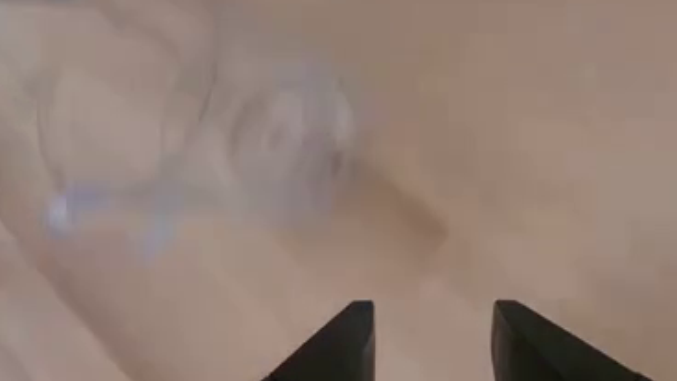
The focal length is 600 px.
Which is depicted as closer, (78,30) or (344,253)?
(344,253)

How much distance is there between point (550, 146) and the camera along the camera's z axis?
0.19 metres

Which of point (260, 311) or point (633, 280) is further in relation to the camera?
point (260, 311)

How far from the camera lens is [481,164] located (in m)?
0.20

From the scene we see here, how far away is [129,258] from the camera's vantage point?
11.23 inches

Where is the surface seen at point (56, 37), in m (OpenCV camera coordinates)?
(-0.153, -0.083, 0.342)

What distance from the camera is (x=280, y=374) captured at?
7.5cm

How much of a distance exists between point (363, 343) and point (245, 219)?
170 millimetres

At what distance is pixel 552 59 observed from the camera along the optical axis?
19.2cm

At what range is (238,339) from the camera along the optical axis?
24.4 centimetres

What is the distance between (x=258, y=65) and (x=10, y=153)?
17.8 centimetres

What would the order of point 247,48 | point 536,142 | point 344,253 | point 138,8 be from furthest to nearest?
point 138,8, point 247,48, point 344,253, point 536,142

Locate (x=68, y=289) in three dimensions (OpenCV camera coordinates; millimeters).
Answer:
(-133, 50, 306)

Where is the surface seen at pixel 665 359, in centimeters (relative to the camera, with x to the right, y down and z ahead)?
(9.3, 4.8, 16.1)

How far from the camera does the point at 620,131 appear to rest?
17.7 centimetres

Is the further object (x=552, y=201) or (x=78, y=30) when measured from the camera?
(x=78, y=30)

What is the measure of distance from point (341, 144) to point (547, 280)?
0.09m

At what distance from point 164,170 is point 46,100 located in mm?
106

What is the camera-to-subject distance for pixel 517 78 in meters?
0.20

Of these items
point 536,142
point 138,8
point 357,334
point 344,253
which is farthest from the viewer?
point 138,8

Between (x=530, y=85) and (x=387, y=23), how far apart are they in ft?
0.21

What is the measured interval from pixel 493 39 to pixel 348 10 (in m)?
0.06

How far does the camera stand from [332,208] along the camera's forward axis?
0.23 metres
